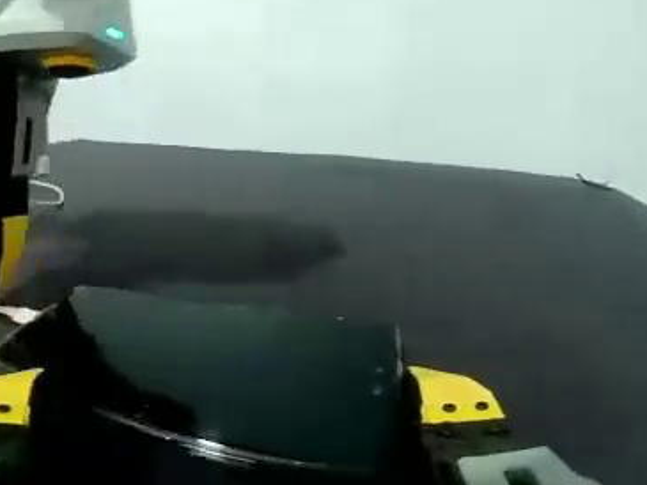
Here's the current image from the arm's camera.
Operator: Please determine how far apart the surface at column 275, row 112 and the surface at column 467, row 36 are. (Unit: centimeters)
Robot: Approx. 28.9 cm
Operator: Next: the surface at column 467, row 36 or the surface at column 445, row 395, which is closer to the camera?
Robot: The surface at column 445, row 395
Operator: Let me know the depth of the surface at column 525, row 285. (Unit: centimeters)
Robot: Approx. 19.2 cm
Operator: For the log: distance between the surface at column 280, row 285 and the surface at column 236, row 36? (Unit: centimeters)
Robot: Approx. 44.6 cm
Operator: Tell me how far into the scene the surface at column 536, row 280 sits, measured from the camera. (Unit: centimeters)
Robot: Approx. 19.6 cm
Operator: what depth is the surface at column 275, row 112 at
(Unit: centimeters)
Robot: Approx. 51.1 cm
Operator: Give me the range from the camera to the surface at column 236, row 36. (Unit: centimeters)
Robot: Approx. 48.2 cm
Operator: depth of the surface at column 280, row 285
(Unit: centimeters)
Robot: Approx. 19.6 cm
